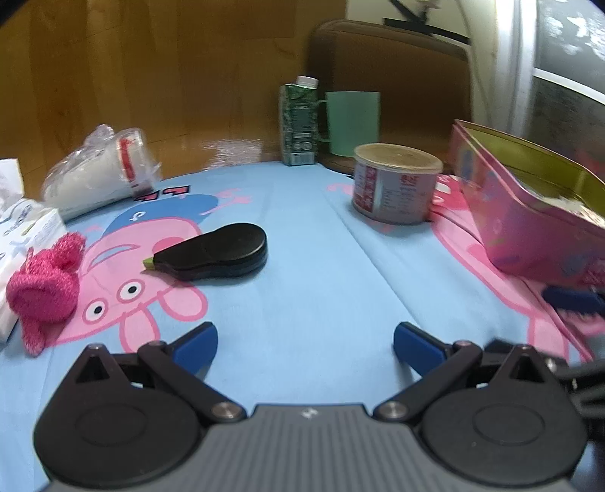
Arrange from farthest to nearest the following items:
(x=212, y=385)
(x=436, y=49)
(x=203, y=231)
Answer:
(x=436, y=49)
(x=203, y=231)
(x=212, y=385)

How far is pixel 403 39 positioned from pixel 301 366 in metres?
0.52

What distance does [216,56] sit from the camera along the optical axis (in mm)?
319

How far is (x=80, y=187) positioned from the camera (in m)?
0.25

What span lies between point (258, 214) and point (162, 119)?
0.27 meters

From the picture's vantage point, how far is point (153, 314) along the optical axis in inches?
6.27

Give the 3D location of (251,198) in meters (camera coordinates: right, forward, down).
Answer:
(-0.062, 0.288, -0.064)

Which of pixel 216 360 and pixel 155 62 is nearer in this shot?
pixel 216 360

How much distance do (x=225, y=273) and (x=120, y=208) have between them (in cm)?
21.3

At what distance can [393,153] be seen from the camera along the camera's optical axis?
0.25 m

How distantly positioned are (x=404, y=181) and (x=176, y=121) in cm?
35.1

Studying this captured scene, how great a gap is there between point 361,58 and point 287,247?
0.36m

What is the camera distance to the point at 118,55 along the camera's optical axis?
258 millimetres

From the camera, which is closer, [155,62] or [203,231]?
[203,231]

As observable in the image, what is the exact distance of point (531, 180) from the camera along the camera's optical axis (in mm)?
368

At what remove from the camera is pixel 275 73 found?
0.37m

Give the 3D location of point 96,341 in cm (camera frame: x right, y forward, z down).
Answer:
(-13.8, 13.7, 5.3)

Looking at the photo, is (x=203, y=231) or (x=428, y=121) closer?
(x=203, y=231)

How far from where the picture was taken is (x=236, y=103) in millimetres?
379

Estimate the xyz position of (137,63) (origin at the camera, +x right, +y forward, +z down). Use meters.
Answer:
(-0.253, 0.279, -0.290)

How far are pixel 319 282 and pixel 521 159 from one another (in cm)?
45.8

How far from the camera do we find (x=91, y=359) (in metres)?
0.07

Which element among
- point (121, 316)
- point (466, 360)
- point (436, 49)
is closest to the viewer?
point (466, 360)
